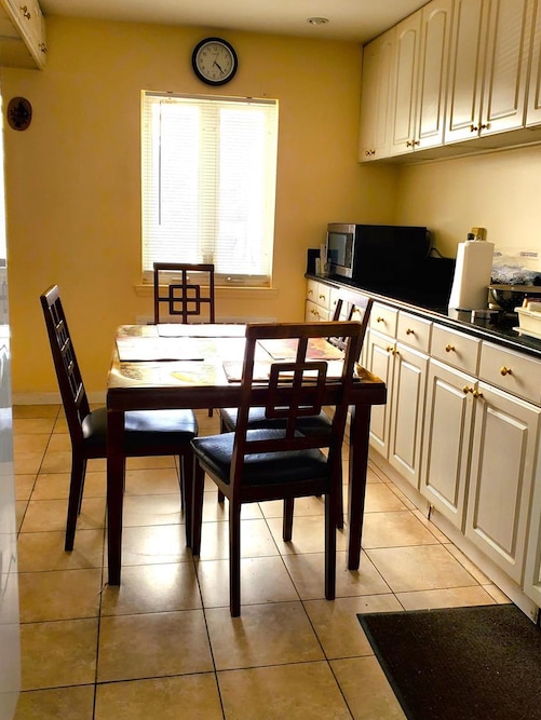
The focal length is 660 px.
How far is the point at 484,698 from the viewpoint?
6.09ft

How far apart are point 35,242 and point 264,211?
154cm

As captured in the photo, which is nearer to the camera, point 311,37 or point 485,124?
point 485,124

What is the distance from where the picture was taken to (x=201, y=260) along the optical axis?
4.55m

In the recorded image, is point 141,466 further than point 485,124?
Yes

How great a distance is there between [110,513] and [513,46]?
241 centimetres

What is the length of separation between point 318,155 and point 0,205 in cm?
344

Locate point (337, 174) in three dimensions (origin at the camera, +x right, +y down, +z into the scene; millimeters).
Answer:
(467, -1297, 4554)

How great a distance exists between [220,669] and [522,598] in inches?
41.6

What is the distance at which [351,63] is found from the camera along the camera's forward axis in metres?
4.39

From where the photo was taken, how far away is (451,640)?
2.10m

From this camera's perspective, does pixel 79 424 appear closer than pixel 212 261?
Yes

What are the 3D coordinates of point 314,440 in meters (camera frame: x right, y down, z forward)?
(0.15, 0.27, 2.17)

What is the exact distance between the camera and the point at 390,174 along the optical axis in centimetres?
463

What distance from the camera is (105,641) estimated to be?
2.04 m

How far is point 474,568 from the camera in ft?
8.32

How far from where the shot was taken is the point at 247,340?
1.91 meters

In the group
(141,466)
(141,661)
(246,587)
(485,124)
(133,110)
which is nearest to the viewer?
(141,661)

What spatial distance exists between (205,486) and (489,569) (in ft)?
4.53

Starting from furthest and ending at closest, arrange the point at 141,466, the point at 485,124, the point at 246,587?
the point at 141,466, the point at 485,124, the point at 246,587

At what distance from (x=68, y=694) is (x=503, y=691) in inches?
47.7

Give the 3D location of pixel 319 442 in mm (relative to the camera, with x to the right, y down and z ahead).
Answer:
(160, 270, 2173)

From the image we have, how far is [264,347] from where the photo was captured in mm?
2640
